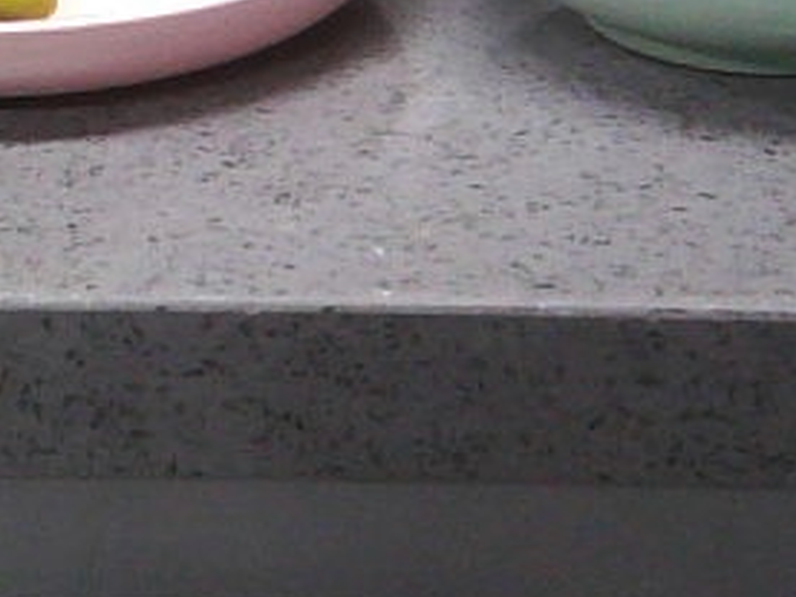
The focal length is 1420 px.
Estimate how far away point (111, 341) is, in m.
0.255
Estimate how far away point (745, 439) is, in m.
0.261
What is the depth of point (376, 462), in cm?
26.5
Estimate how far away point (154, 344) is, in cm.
25.6
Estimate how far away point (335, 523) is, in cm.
29.5
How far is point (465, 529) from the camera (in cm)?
29.5
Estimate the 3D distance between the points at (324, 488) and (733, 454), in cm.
8.5
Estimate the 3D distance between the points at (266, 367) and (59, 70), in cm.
8.6
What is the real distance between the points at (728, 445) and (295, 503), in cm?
9.0
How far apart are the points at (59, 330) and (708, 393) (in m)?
0.118
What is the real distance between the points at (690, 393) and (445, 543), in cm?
7.1
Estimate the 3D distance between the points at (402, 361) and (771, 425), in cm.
6.9
